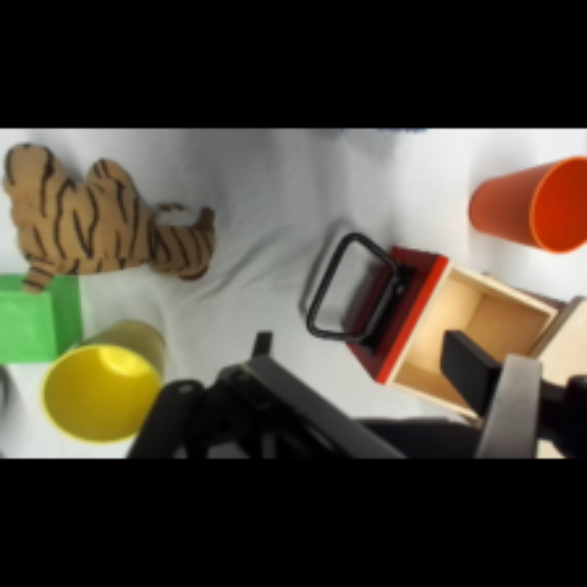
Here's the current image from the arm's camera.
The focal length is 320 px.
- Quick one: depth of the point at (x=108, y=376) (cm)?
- It's roughly 28.9 cm from the lens.
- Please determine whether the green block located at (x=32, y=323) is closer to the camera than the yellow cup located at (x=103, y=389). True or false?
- True
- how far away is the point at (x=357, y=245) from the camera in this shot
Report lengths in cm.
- I'd estimate 32.4 cm.
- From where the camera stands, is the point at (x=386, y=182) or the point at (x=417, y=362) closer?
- Pretty sure it's the point at (x=386, y=182).
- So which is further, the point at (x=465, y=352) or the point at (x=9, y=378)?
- Farther: the point at (x=9, y=378)
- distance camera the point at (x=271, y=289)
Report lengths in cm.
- 31.5 cm.
